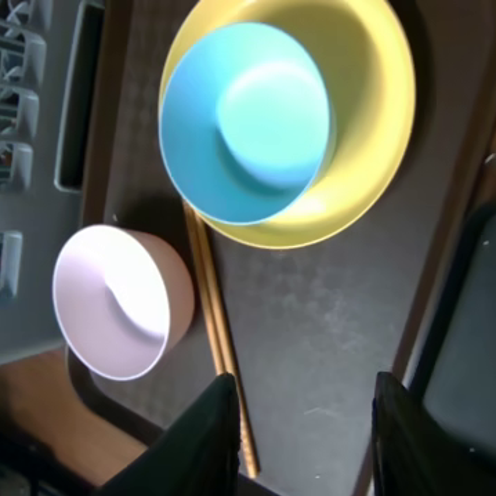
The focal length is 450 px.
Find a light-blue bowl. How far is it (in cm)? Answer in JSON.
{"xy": [246, 129], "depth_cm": 31.9}
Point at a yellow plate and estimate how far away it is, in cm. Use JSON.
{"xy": [348, 32], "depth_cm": 28.3}
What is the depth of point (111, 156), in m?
0.377
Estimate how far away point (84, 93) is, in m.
0.358
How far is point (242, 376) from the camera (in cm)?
35.3
